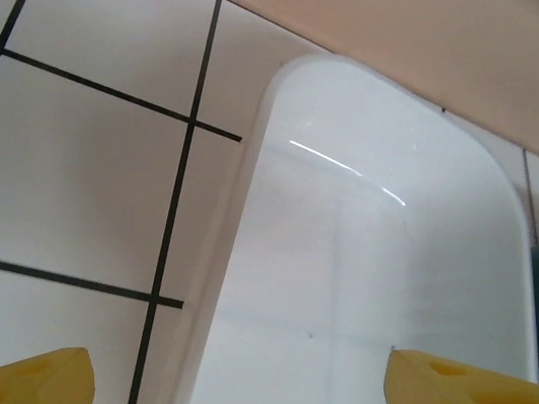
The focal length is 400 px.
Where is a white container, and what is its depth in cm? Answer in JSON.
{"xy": [382, 238], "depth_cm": 25.6}
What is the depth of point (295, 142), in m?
0.25
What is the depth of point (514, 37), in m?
0.26
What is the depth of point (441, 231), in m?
0.26
